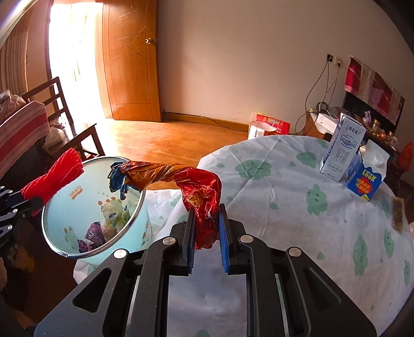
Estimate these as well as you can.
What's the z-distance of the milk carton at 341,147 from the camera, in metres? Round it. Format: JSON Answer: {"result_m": 0.22}
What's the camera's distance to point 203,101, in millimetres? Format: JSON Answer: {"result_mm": 1606}
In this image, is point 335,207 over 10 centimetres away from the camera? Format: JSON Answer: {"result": true}
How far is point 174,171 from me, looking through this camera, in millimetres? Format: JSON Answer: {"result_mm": 136}
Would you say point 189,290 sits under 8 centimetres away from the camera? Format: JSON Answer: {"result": false}
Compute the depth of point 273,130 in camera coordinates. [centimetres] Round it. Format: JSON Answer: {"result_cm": 123}
